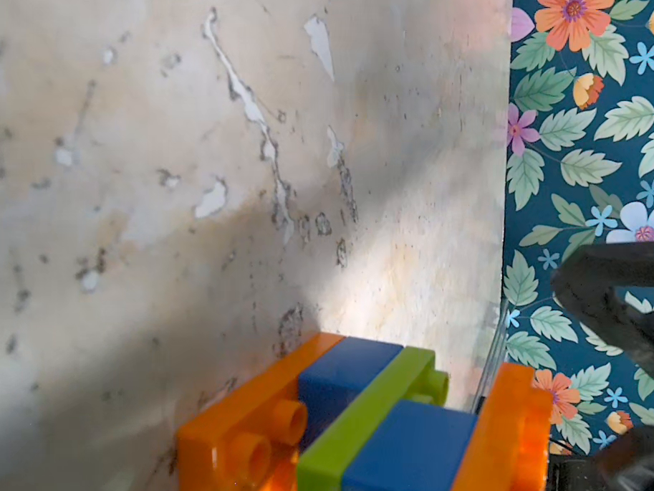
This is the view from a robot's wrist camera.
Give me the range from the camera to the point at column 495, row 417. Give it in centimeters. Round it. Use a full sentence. Measured from the camera, the point at column 495, row 417 is 10 cm away.
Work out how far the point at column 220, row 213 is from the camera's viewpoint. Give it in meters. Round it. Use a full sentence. The point at column 220, row 213 appears at a camera distance of 0.12 m.
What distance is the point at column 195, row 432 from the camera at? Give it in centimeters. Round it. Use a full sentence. The point at column 195, row 432 has a depth from the camera of 11 cm.
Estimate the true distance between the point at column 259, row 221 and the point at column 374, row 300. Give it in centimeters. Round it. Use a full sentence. Between the point at column 259, row 221 and the point at column 374, row 300, the distance is 9 cm.
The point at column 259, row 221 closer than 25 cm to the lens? Yes.
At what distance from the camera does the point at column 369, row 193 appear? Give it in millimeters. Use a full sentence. The camera sees the point at column 369, row 193 at a depth of 192 mm.
